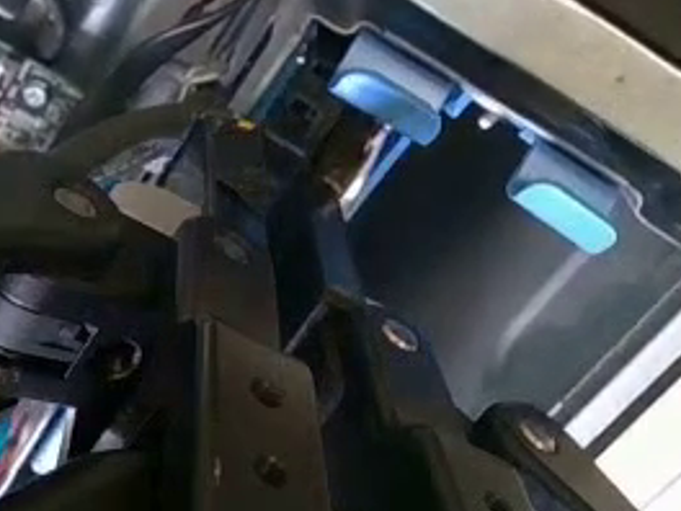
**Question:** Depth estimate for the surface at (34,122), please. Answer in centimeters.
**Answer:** 29.1 centimeters

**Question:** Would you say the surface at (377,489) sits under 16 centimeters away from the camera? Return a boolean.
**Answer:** True

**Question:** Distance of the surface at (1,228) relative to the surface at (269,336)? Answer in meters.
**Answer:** 0.030 meters

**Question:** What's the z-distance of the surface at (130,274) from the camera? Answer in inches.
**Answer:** 4.3 inches

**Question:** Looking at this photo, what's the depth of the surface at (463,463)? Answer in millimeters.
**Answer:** 97 millimeters

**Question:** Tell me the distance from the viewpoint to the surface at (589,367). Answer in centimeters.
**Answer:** 16.9 centimeters

